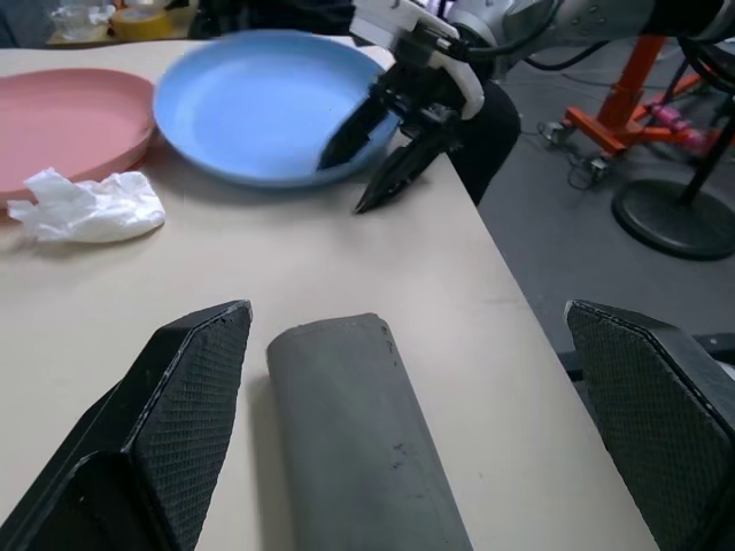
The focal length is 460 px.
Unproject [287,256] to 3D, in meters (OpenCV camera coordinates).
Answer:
(-0.048, -0.014, 0.279)

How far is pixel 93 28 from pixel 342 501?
1315mm

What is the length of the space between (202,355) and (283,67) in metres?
0.430

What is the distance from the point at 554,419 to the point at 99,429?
0.650 ft

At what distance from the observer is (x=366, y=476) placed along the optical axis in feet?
0.513

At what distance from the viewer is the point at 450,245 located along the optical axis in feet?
0.959

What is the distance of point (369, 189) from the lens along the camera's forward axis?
1.025 feet

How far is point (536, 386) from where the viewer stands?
0.220m

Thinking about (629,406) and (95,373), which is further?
(95,373)

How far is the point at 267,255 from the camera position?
10.95 inches

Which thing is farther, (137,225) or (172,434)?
(137,225)

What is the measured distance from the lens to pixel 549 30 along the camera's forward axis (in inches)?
11.75

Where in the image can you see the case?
(357, 436)

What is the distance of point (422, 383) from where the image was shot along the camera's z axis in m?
0.219

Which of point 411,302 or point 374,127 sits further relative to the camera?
point 374,127

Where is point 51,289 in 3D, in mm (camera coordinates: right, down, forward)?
(-179, 6, 256)

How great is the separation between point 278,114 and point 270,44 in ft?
0.288

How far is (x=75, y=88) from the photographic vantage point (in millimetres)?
412
